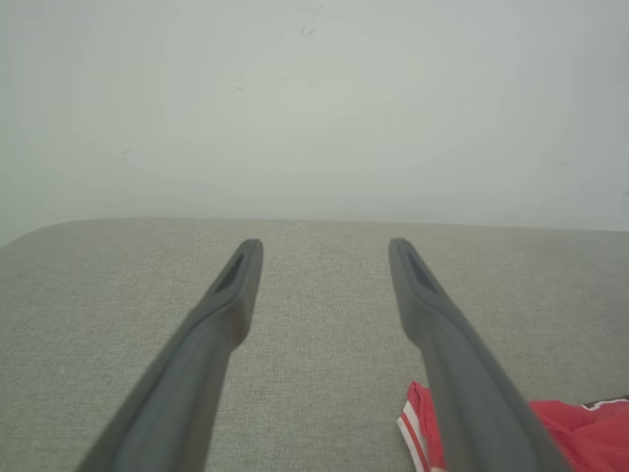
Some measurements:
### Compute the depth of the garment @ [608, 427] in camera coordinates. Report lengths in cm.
19.7 cm

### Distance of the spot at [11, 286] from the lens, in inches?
13.5 in

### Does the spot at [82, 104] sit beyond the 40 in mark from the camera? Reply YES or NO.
NO

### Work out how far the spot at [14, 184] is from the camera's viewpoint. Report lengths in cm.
62.1 cm

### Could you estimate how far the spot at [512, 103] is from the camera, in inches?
22.1 in

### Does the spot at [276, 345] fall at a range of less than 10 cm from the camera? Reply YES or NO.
NO

